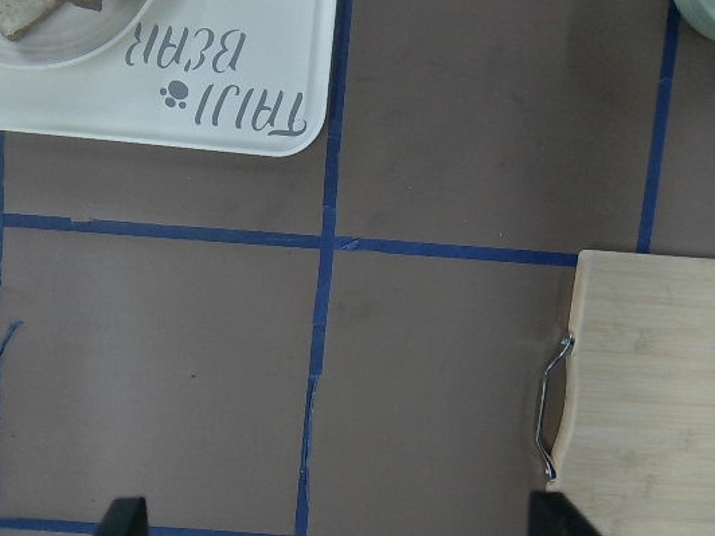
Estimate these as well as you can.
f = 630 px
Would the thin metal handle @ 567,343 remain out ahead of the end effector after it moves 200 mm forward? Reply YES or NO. YES.
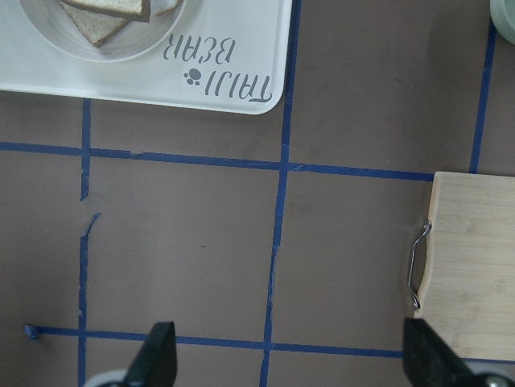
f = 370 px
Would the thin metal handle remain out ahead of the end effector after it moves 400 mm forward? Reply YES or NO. NO.
